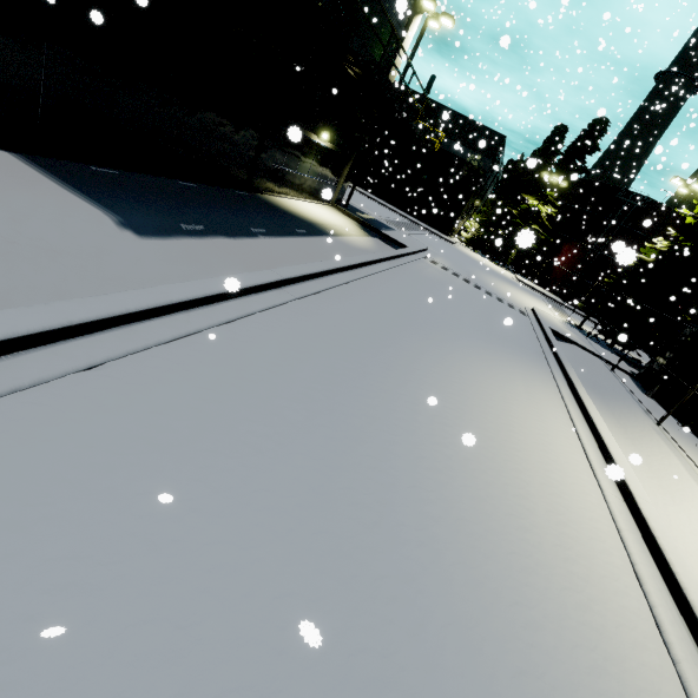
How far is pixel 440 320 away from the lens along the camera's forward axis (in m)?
11.3

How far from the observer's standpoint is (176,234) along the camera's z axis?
25.2ft

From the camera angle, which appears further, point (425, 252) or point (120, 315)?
point (425, 252)

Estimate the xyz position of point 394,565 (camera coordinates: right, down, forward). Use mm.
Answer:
(409, 1940, 3362)

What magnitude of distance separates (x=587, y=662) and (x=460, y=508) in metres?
1.66

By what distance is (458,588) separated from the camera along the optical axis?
344 centimetres

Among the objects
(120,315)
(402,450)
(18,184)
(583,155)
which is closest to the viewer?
(120,315)

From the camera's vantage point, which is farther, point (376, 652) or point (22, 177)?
point (22, 177)

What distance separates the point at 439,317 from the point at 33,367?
9876 millimetres

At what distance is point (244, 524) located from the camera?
308cm

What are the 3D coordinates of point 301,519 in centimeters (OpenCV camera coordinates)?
(-42, 151, 334)

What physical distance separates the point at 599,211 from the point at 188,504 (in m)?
48.8

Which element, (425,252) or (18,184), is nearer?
(18,184)

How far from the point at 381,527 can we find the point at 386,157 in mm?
45194

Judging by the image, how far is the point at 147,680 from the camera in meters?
2.07

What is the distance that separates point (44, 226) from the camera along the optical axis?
5549 mm

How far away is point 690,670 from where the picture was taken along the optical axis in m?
3.75

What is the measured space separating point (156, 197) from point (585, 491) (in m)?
10.4

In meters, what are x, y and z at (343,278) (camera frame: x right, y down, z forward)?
(-0.13, -1.87, 10.06)

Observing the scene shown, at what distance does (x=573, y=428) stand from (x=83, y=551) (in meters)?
8.72

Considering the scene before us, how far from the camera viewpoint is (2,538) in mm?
2328

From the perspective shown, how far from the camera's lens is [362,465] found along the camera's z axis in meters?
4.29

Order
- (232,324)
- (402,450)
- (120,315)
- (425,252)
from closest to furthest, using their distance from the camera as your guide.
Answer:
1. (120,315)
2. (402,450)
3. (232,324)
4. (425,252)
